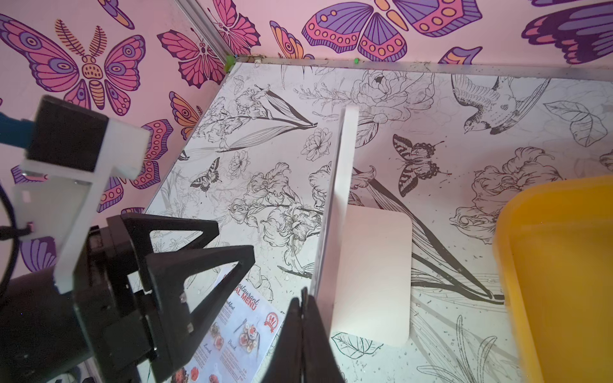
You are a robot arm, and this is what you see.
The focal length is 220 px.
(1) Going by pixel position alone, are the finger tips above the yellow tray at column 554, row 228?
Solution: no
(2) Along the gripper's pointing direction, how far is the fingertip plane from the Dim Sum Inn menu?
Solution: 12.2 cm
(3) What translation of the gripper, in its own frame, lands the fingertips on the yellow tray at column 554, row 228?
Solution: right: 26.4 cm, then down: 4.8 cm, then forward: 12.4 cm
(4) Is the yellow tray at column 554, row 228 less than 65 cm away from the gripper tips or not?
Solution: yes
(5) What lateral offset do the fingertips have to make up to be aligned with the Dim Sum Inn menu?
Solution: left: 10.6 cm
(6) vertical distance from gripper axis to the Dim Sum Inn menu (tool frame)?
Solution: down: 26.3 cm
